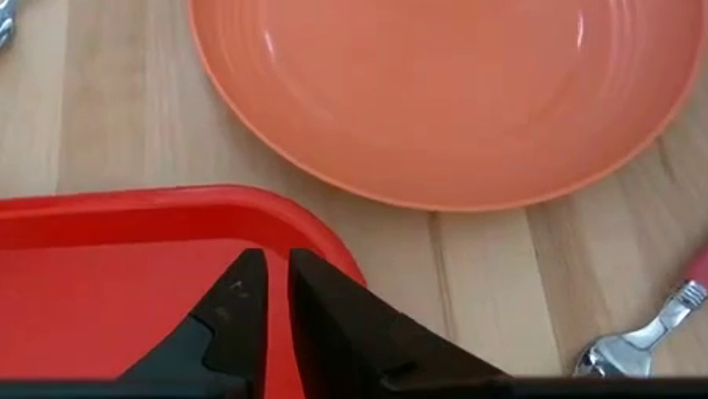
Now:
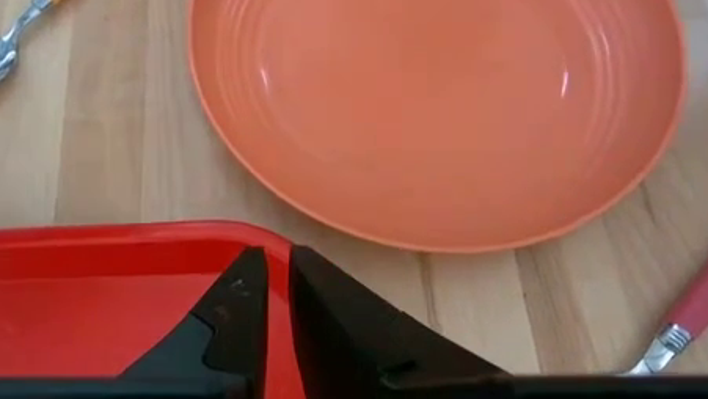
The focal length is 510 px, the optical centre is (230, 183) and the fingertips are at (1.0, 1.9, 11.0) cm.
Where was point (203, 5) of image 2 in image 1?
out of view
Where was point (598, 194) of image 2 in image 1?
[613, 149]
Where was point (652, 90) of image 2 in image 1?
[671, 38]
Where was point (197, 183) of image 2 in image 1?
[201, 147]
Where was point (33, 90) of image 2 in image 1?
[31, 58]
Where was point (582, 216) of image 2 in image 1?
[596, 172]
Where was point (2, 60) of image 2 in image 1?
out of view
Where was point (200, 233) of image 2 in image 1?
[205, 198]
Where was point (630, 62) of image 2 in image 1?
[647, 7]
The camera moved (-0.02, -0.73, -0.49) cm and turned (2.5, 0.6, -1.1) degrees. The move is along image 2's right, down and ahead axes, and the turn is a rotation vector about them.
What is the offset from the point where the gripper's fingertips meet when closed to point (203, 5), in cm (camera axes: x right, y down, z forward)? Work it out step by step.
Same point in image 1: out of view, so can't triangulate
Estimated depth ~ 28.5 cm
Right of the camera = (x - centre x) * depth / focal length = (203 - 230) * 28.5 / 510 = -1.5 cm
Down from the camera = (y - centre y) * depth / focal length = (5 - 183) * 28.5 / 510 = -9.9 cm
Offset = (right, down, depth) - fingertips = (-1.5, -9.9, 28.5) - (1.0, 1.9, 11.0) = (-2.5, -11.8, 17.5) cm
Would closing now pinch that exact spot? no
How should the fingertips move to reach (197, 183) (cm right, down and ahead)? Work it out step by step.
Same point in image 1: (201, 147)
Lens distortion: small
Corrected for the turn = (201, 147) rotated by (-2.5, -0.6, 1.1) degrees = (196, 169)
Shift in y = 169 - 183 = -14 px
Pixels from centre = 169 - 183 = -14 px
Depth = (focal length * move down - pixels from centre * move ahead) / shift = (510 * (-0.73) - (-14) * (-0.49)) / (-14) = (-372.3 - 6.86) / (-14) = -379.16 / (-14) = 27.1 cm
Right of the camera = (x - centre x) * depth / focal length = (197 - 230) * 27.1 / 510 = -1.8 cm
Down from the camera = (y - centre y) * depth / focal length = (183 - 183) * 27.1 / 510 = 0.0 cm
Offset = (right, down, depth) - fingertips = (-1.8, 0.0, 27.1) - (1.0, 1.9, 11.0) = (-2.8, -1.9, 16.1) cm
Would closing now pinch that exact spot? no
